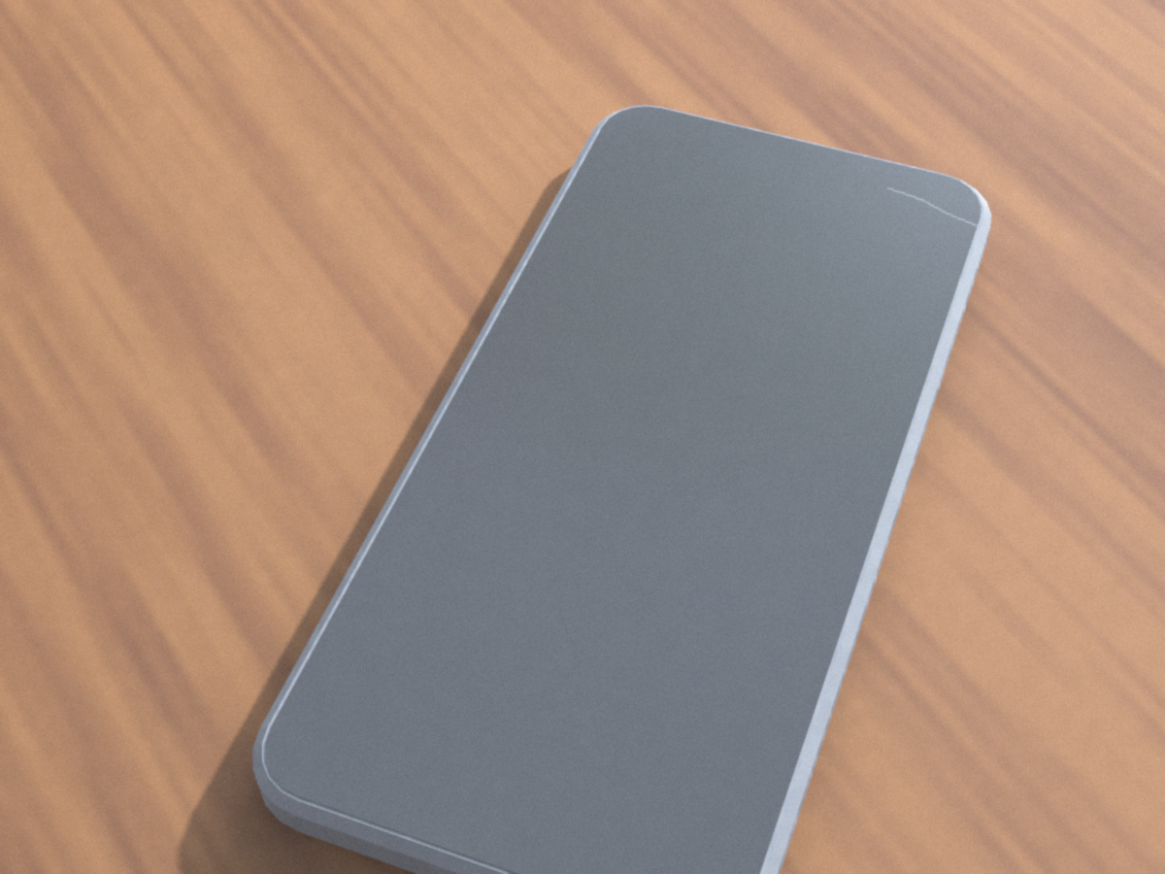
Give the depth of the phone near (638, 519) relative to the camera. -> About 0.263 m.
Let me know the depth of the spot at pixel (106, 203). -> It's roughly 0.319 m from the lens.
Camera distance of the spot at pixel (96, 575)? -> Roughly 0.268 m.
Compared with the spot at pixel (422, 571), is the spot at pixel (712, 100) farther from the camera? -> yes
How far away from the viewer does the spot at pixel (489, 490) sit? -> About 0.266 m from the camera.
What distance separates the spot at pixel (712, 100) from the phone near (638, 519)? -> Just about 0.107 m.
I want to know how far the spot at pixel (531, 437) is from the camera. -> I'd estimate 0.273 m.
